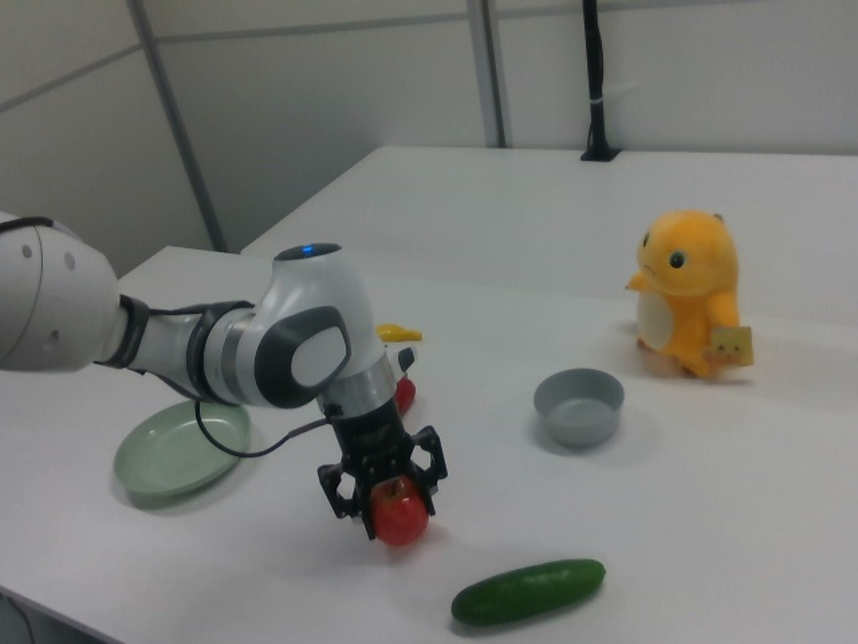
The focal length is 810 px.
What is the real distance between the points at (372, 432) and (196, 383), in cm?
18.9
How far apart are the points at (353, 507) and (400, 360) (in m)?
0.179
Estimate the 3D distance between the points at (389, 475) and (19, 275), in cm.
48.3
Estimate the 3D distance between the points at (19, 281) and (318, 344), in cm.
27.9
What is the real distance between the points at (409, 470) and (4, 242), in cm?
50.4
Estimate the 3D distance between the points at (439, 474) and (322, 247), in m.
0.303
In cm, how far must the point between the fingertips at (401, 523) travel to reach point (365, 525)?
4.6
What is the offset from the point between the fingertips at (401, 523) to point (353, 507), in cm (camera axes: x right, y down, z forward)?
-5.3, -2.6, -3.2
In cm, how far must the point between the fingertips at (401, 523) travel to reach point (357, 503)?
6.9
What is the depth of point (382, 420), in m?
0.861
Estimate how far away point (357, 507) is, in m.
0.914
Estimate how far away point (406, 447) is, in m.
0.906
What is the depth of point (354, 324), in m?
0.810
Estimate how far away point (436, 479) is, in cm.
92.8
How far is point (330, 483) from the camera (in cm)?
89.5
